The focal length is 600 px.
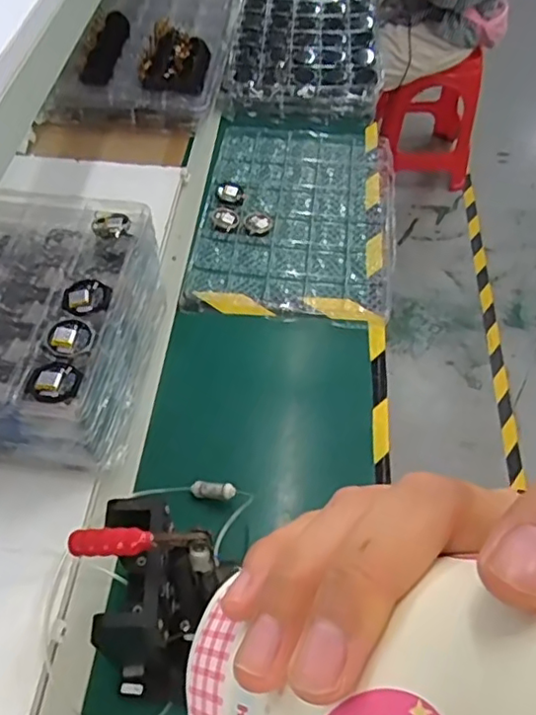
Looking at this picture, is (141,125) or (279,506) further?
(141,125)

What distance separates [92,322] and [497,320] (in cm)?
152.3

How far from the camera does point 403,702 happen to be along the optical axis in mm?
108

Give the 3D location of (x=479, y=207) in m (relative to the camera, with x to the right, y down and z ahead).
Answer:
(0.757, -0.537, 2.197)

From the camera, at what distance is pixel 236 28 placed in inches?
51.71

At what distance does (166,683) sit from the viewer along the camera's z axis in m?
0.578

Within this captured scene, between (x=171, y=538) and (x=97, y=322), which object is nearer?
(x=171, y=538)

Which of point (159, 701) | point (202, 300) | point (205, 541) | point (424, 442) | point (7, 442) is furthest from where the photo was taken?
point (424, 442)

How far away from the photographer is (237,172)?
3.553ft

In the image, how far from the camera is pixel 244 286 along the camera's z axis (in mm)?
917

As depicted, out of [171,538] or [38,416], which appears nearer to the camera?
[171,538]

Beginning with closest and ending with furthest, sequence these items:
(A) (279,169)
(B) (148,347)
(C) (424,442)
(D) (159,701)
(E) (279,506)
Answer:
1. (D) (159,701)
2. (E) (279,506)
3. (B) (148,347)
4. (A) (279,169)
5. (C) (424,442)

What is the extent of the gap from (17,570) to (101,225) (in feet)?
1.327

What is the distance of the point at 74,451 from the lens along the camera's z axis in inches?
25.06

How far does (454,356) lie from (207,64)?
109.8cm

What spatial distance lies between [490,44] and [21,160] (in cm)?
158.9

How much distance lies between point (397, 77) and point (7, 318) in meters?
1.695

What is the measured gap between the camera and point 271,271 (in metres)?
0.938

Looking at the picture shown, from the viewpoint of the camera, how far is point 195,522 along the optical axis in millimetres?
690

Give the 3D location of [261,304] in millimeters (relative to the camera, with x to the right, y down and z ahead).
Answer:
(-11, -77, 885)

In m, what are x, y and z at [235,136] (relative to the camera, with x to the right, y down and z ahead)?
(-0.063, -0.419, 1.146)

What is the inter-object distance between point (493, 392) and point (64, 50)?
1470 millimetres

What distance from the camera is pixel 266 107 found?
117.0cm
